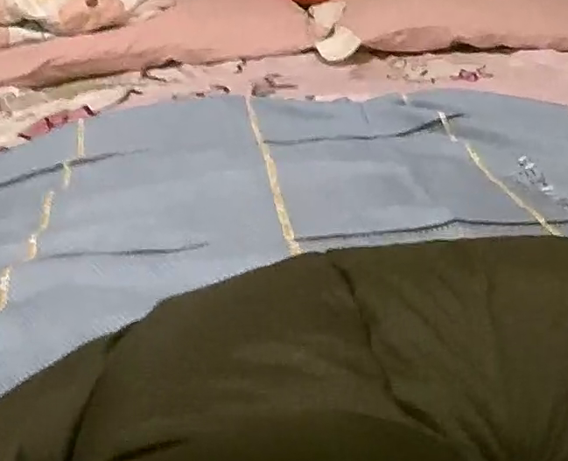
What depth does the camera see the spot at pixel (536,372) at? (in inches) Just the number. 4.0
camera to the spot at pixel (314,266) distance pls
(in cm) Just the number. 12.2
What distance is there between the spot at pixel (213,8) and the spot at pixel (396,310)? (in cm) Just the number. 88.9
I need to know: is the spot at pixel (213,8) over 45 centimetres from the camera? yes
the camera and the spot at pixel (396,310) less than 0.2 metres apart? yes
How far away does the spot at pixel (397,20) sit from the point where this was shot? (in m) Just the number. 0.790
